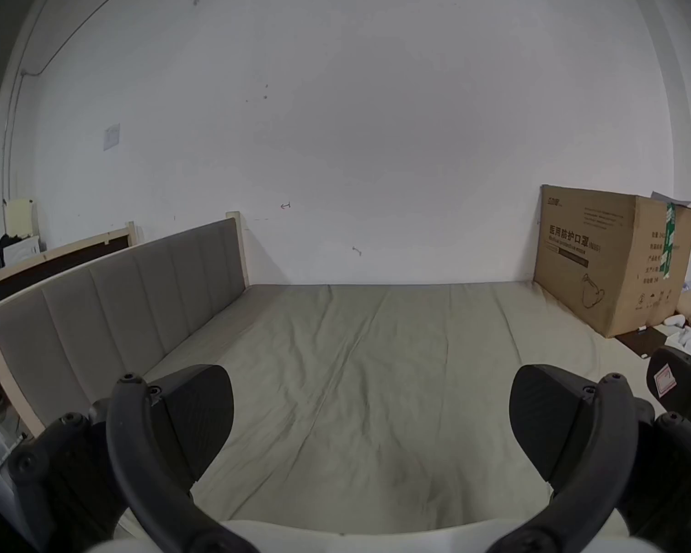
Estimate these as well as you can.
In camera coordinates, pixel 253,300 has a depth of 1.136 m.
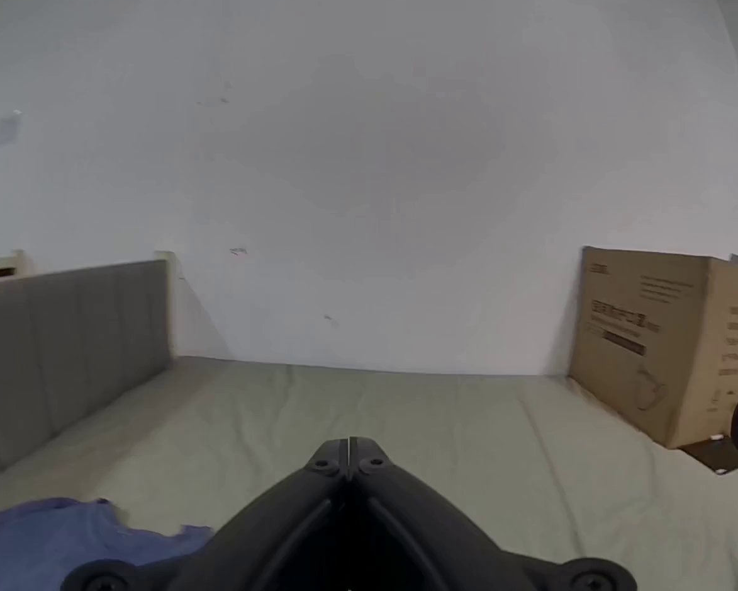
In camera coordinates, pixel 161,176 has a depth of 1.105 m.
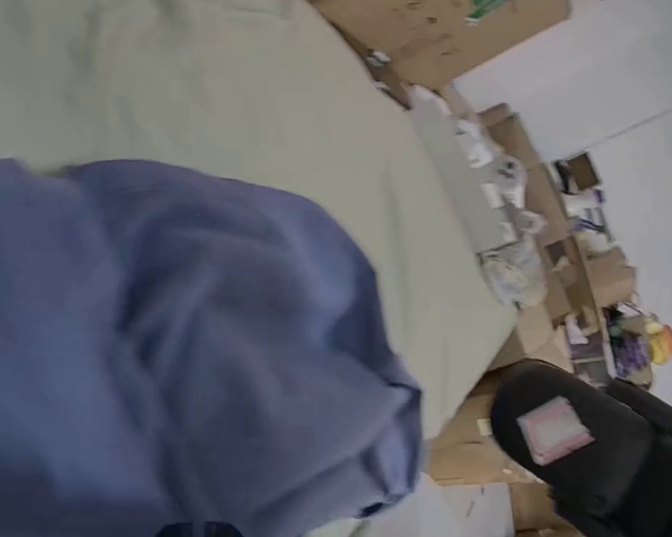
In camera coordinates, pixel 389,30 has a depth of 0.749 m.
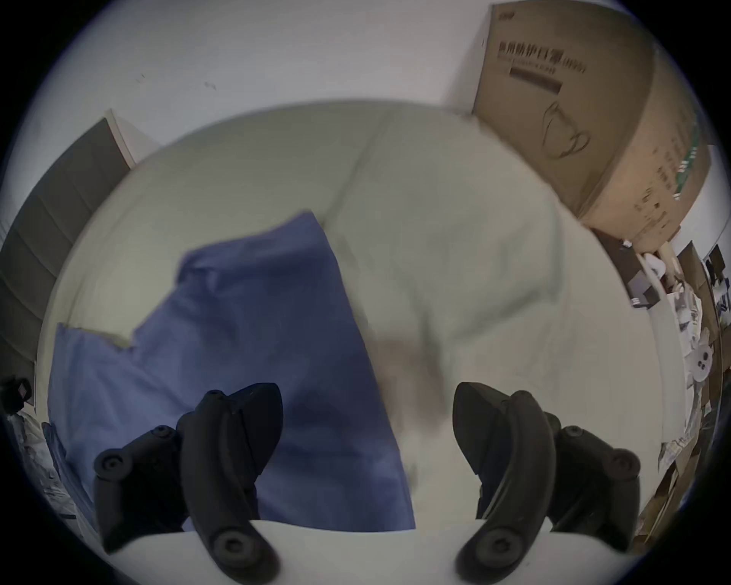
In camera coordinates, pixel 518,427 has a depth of 0.062 m.
